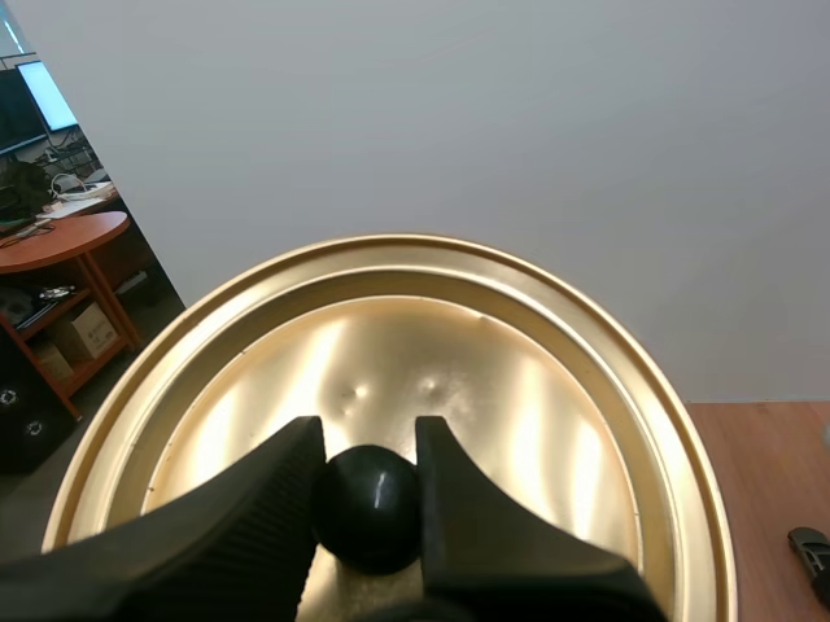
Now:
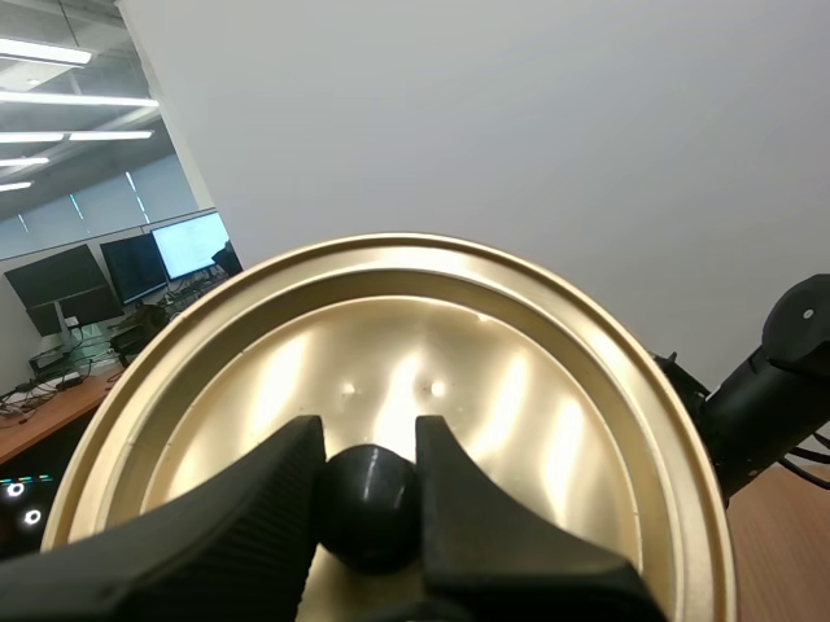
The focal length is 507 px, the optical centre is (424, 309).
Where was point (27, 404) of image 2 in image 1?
out of view
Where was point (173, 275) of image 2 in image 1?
[54, 126]
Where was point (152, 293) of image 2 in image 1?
[28, 146]
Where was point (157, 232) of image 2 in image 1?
[24, 69]
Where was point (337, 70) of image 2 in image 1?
out of view
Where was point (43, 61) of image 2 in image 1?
out of view
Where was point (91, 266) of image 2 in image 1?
out of view
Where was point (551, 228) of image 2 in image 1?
[509, 109]
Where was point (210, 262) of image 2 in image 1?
hidden
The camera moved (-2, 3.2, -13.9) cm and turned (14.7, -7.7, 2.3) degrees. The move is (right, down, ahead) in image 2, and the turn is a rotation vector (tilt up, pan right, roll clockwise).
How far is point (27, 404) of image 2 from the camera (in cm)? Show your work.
Match in image 1: out of view, so can't triangulate
Estimated depth: about 208.8 cm
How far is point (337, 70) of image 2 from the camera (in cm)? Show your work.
Match in image 1: out of view, so can't triangulate
Estimated depth: about 57.9 cm
